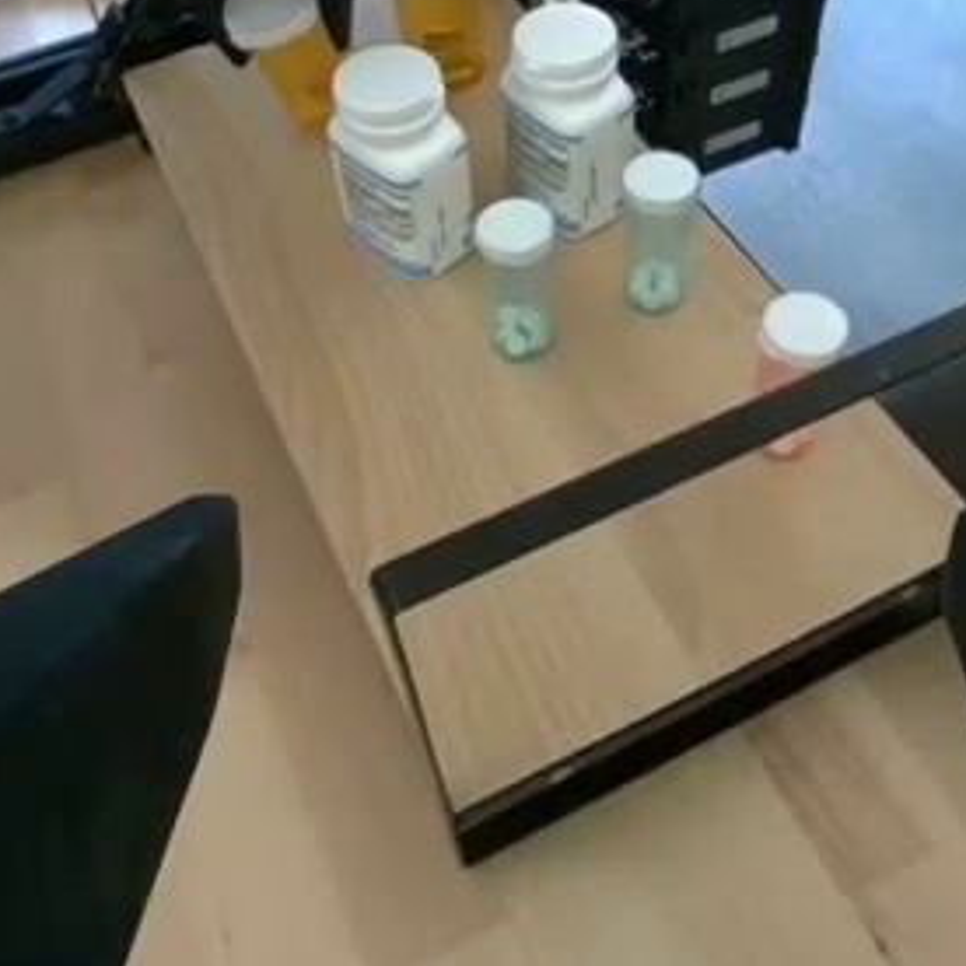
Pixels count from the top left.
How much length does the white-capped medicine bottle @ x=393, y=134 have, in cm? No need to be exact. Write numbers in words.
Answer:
nine centimetres
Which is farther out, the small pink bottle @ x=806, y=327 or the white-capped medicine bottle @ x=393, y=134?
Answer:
the white-capped medicine bottle
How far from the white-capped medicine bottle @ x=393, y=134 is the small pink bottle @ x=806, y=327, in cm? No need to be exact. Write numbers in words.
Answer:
sixteen centimetres
